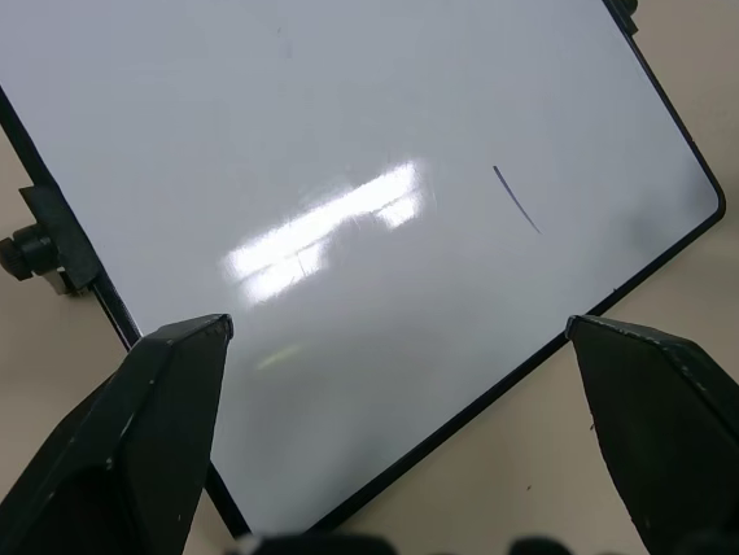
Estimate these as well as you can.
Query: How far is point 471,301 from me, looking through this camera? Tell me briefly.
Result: About 19.0 centimetres.
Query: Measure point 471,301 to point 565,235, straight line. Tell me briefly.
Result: That's roughly 5.7 centimetres.
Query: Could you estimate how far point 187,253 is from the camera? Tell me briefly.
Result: 15.7 centimetres, roughly.
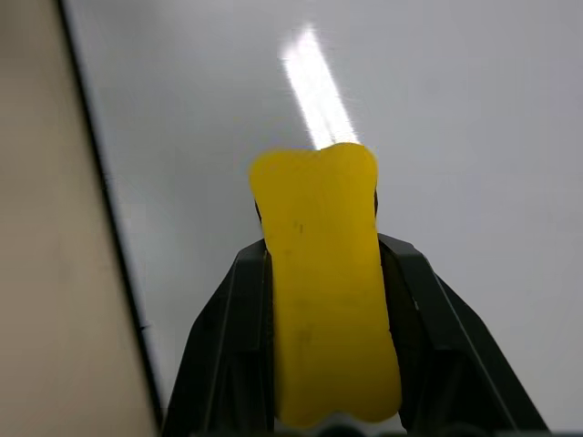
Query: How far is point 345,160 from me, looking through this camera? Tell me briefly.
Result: About 8.9 centimetres.
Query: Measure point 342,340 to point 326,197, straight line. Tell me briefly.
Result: That's roughly 3.2 centimetres.
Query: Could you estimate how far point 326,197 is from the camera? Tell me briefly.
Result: 8.5 centimetres, roughly.
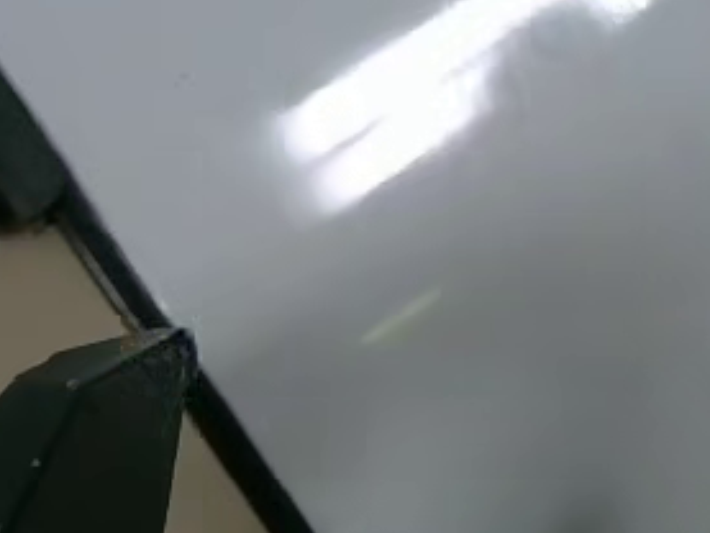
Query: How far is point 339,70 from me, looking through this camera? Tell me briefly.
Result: About 13.9 centimetres.
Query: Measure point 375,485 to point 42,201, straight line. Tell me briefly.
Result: That's roughly 5.5 centimetres.
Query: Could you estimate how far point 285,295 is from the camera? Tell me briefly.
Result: 13.3 centimetres, roughly.
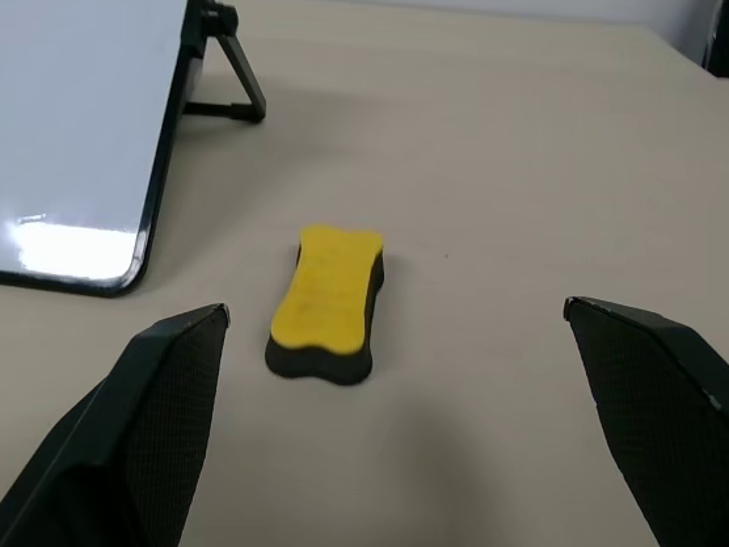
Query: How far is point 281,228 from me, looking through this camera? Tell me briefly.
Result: About 24.8 centimetres.
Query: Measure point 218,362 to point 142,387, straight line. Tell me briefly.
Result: That's roughly 3.4 centimetres.
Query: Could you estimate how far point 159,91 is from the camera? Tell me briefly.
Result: 21.9 centimetres, roughly.
